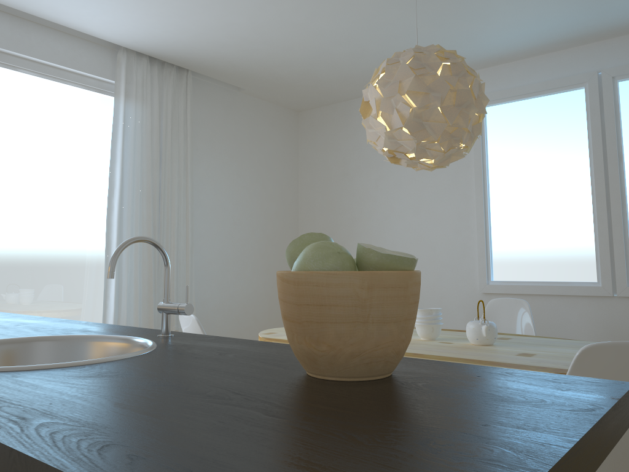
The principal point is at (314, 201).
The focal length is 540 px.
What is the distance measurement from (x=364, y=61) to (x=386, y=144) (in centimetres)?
181

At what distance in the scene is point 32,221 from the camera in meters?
3.55

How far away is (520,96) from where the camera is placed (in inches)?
165

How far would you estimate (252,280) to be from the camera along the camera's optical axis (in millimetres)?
4944

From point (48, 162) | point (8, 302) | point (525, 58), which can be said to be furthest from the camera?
point (525, 58)

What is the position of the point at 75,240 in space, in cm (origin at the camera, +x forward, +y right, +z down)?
(376, -166, 27)

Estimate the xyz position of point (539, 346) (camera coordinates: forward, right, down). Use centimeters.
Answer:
(256, 106, 68)

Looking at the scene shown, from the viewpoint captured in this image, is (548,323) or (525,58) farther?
(525,58)

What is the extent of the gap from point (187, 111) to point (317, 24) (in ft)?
4.59

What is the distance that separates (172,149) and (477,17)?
2.43m

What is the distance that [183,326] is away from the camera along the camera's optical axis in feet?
8.08

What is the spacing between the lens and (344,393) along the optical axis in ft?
2.08

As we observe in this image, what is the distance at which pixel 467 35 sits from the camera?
3.80 m

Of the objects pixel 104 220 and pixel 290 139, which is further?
pixel 290 139

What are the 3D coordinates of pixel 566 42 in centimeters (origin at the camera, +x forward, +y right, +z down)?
(392, 182, -115)

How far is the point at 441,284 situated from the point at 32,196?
3120 millimetres

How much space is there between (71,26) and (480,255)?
11.1 feet

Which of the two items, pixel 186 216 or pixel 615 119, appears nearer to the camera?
pixel 615 119

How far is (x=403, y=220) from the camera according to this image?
4.76 meters

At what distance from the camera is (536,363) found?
2101 mm

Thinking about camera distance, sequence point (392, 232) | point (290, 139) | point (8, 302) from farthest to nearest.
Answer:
point (290, 139), point (392, 232), point (8, 302)

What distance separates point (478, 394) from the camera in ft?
2.06

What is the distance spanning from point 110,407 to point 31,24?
3661 millimetres
